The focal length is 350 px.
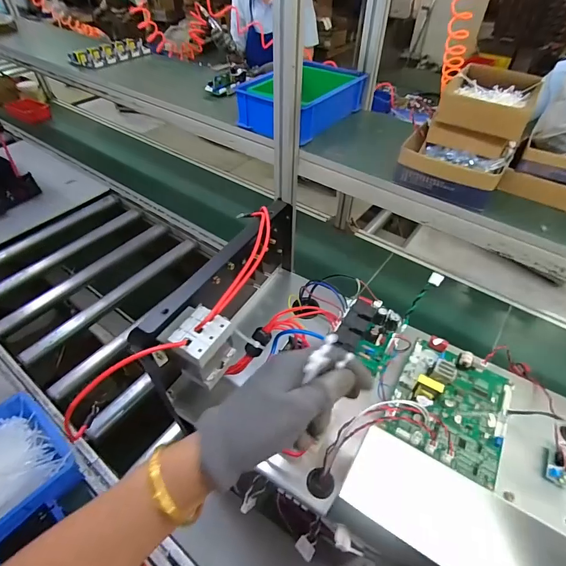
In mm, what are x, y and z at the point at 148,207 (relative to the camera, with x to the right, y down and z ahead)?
(-514, -291, 1346)

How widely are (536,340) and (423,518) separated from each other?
37.63 inches

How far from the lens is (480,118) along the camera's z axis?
0.595 m

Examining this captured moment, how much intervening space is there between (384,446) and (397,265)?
874mm

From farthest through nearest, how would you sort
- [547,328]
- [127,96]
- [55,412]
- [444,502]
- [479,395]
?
[127,96] → [547,328] → [55,412] → [479,395] → [444,502]

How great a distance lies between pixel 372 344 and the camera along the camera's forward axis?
486mm

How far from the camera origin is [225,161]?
1.504m

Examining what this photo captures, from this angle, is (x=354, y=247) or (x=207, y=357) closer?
(x=207, y=357)

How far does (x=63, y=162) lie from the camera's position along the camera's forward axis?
5.217 ft

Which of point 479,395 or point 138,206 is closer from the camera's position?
point 479,395

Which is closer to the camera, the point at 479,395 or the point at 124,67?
the point at 479,395

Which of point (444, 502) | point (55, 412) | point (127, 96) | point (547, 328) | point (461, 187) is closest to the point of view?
point (444, 502)

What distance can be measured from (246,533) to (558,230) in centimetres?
78.2

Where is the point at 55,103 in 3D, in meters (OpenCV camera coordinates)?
(-1.315, -1.035, 2.027)

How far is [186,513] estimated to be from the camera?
261 mm

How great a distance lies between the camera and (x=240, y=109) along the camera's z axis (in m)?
0.819

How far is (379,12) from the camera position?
31.38 inches

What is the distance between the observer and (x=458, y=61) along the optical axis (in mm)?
1098

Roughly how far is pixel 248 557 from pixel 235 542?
0.113ft

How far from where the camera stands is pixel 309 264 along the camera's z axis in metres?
1.185

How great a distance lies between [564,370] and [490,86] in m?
0.802

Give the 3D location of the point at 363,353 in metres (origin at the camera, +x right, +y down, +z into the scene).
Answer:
(0.108, 0.095, 0.472)

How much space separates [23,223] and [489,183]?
4.949 feet
